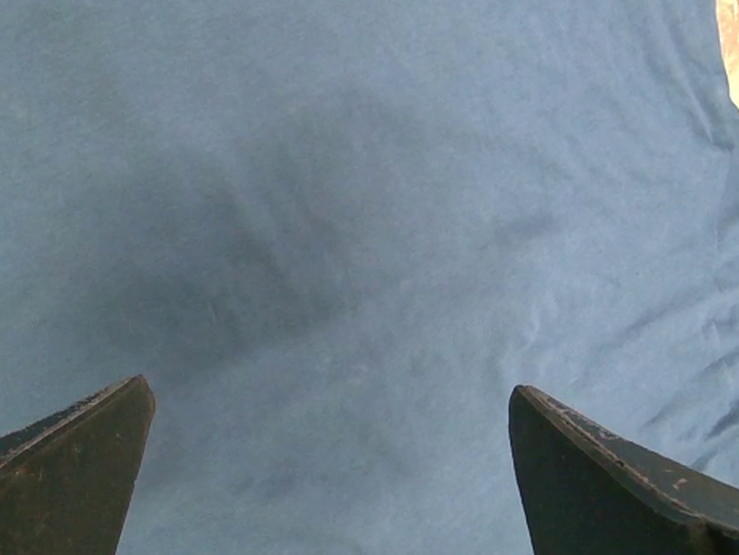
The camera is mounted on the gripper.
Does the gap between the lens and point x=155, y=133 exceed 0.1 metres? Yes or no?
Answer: yes
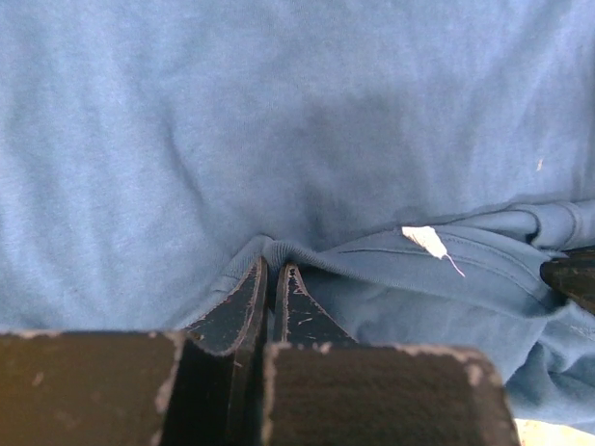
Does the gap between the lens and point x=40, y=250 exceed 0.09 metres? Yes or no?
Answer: yes
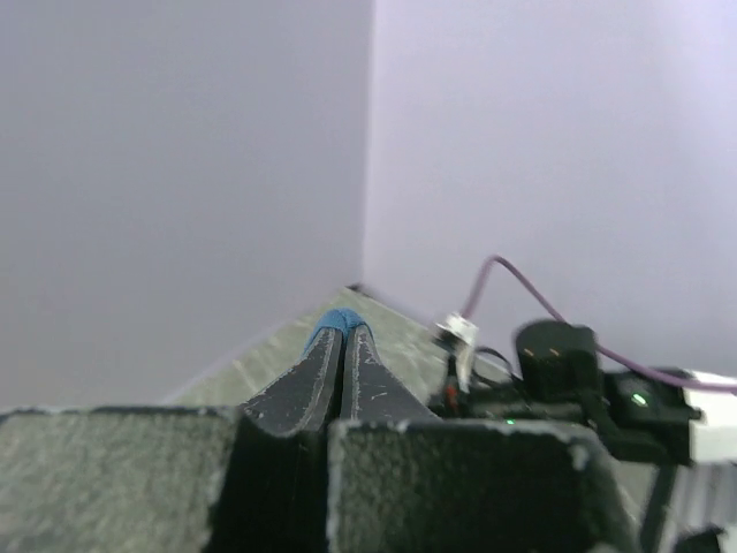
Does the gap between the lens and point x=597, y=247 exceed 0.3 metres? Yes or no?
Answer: yes
